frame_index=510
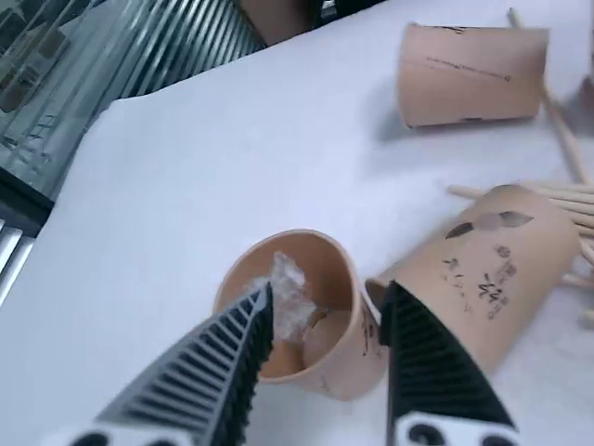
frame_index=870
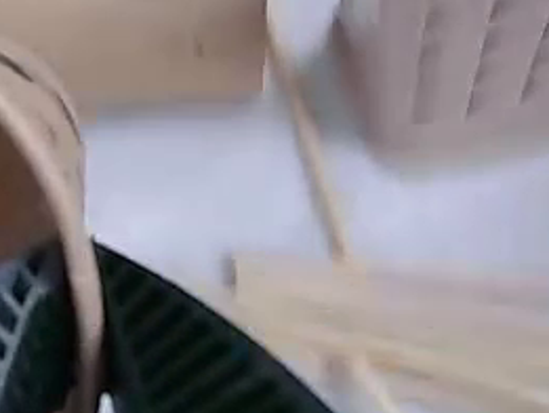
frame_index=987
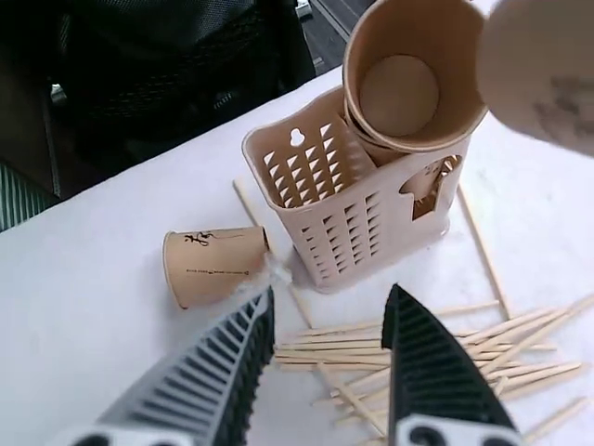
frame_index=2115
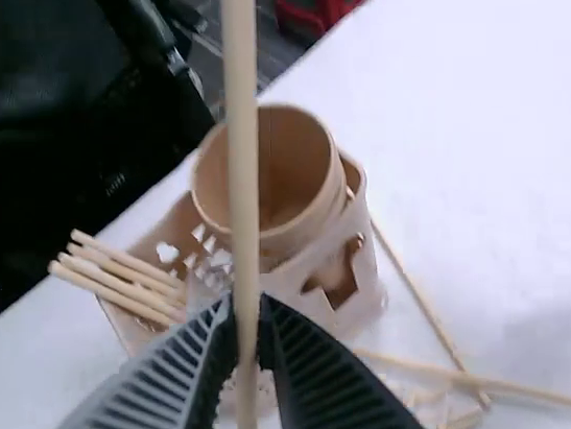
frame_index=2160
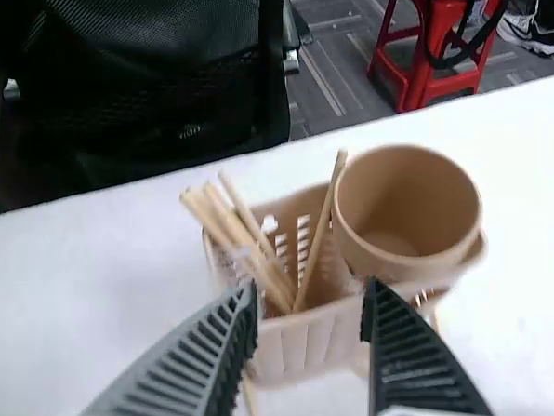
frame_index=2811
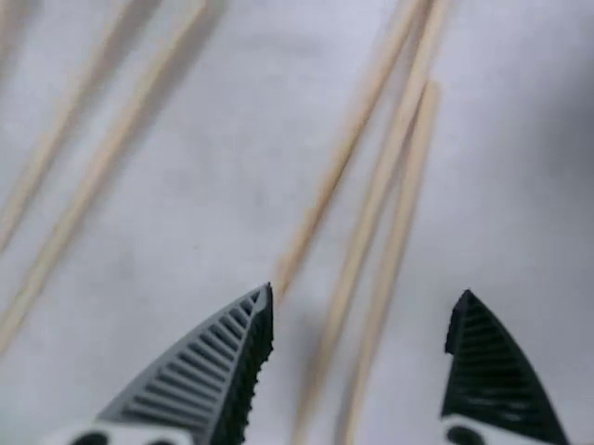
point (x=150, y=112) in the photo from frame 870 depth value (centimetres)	30
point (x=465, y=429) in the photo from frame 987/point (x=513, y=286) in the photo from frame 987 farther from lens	point (x=513, y=286) in the photo from frame 987
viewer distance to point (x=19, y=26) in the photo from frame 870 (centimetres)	27
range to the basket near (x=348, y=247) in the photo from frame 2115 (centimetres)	27
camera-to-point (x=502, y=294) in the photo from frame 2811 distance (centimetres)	16
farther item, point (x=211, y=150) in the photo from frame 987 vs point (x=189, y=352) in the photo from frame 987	point (x=211, y=150) in the photo from frame 987
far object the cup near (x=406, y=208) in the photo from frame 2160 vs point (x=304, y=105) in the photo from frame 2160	point (x=304, y=105) in the photo from frame 2160
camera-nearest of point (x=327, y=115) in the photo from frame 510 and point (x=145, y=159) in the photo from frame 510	point (x=327, y=115) in the photo from frame 510
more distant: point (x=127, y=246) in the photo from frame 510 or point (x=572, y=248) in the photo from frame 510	point (x=127, y=246) in the photo from frame 510
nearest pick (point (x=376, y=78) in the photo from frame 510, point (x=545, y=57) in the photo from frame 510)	point (x=545, y=57) in the photo from frame 510
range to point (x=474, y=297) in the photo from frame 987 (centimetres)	35
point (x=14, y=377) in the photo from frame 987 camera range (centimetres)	39
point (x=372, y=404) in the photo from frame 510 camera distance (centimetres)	22
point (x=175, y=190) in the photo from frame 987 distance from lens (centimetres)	43
